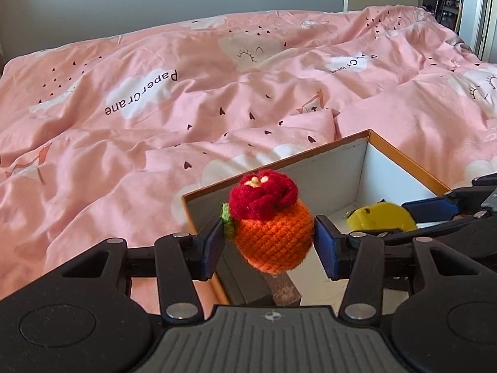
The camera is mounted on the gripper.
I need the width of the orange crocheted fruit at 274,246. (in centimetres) About 3.5 cm across.
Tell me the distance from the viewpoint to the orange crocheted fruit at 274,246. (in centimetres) It's about 12.9 cm away.
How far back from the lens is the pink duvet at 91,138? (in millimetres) It's 462 mm away.
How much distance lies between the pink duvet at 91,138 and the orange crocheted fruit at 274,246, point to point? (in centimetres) About 46.5 cm apart.
